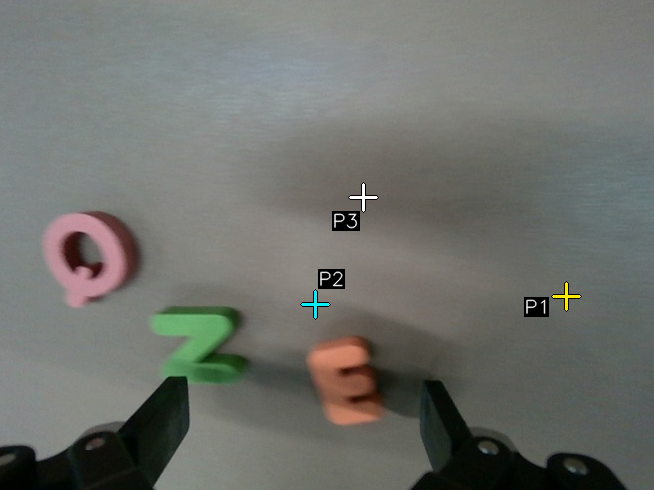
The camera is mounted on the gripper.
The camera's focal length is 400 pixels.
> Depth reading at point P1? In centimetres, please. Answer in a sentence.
The camera sees point P1 at a depth of 13.0 cm.
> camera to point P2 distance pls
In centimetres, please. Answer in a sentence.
From the look of it, point P2 is 14.4 cm from the camera.
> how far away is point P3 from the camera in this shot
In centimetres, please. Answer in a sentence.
From where the picture was taken, point P3 is about 13.2 cm away.
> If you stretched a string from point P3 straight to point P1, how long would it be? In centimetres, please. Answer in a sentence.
The 3D distance between point P3 and point P1 comes to 7.5 cm.
